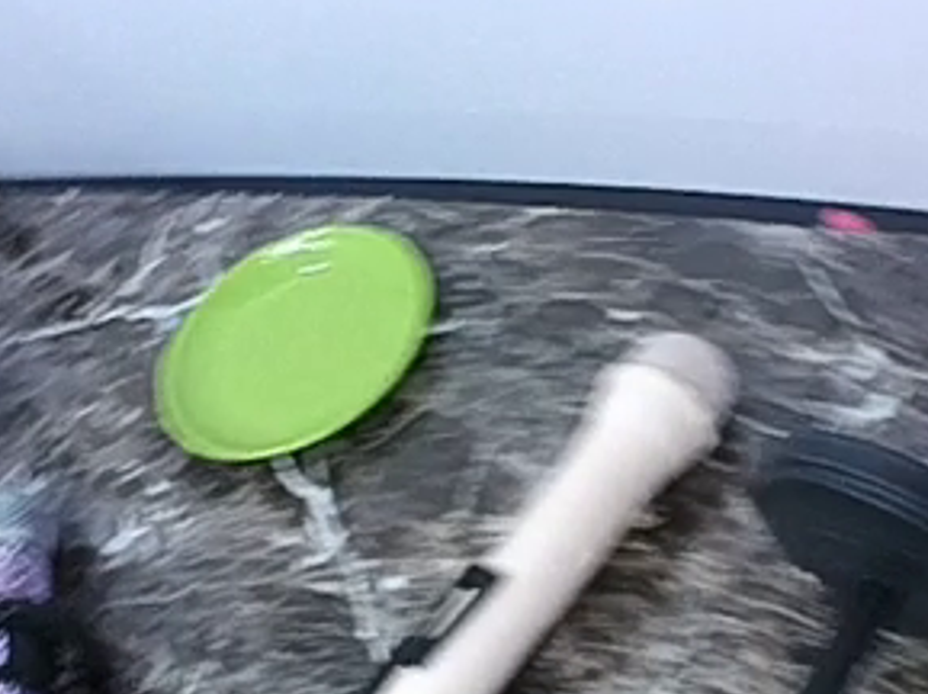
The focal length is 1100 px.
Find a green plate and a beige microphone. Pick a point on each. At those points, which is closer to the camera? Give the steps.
Green plate: pixel (303, 338), depth ~ 56.3 cm
Beige microphone: pixel (659, 403), depth ~ 42.4 cm
Depths: 42.4 < 56.3
Closer to the camera: beige microphone
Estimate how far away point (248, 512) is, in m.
0.516
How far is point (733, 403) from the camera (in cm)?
46.7
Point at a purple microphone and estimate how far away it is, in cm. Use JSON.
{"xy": [11, 534], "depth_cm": 49.6}
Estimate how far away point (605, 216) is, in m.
0.558
